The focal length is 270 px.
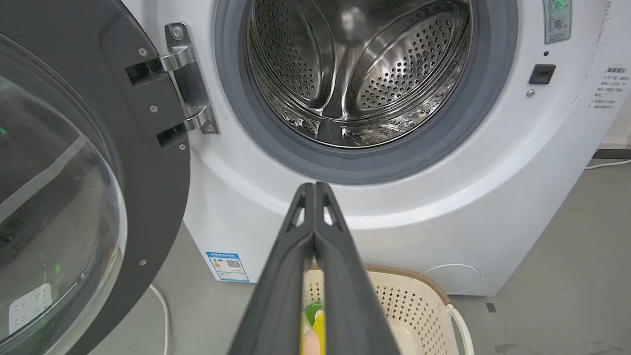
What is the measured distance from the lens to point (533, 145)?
327 millimetres

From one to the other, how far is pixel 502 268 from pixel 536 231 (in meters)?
0.11

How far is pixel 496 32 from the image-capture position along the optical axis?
26.6 cm

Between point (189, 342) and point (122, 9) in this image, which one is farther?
point (189, 342)

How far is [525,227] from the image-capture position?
40.7 cm

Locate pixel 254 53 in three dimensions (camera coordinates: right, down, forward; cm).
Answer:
(-8.4, -16.8, 36.2)

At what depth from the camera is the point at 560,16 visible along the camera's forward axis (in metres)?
0.25

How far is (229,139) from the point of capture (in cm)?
39.5

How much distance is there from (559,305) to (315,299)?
52.5 centimetres

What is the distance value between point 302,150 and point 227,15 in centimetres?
21.2

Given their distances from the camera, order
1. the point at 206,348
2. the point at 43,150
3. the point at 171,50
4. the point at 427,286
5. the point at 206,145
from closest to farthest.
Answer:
the point at 43,150, the point at 171,50, the point at 206,145, the point at 427,286, the point at 206,348

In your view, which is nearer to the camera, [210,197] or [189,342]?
[210,197]

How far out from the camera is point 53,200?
0.26m

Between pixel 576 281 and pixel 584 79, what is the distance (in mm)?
553

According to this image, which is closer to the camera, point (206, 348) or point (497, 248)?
point (497, 248)

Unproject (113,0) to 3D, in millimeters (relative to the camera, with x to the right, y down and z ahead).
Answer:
(-183, -160, 234)

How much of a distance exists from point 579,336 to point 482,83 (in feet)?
1.86

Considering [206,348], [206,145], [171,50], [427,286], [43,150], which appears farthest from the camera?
[206,348]

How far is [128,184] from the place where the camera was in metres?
0.29

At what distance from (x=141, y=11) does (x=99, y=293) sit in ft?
0.94

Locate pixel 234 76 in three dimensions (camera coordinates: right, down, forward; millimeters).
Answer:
(-101, -126, 334)

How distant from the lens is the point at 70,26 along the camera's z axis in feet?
0.71

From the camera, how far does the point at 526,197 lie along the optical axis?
0.37 meters
